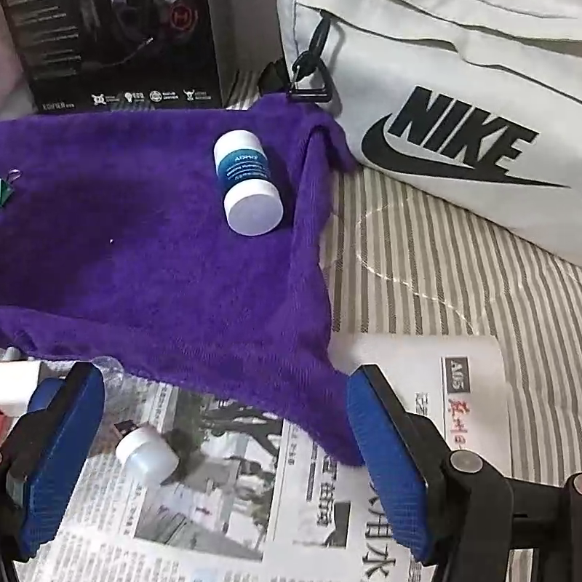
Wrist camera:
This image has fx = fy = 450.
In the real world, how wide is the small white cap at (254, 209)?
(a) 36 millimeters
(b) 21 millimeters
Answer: (a) 36 millimeters
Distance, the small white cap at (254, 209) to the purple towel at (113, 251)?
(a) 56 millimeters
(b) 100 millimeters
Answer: (b) 100 millimeters
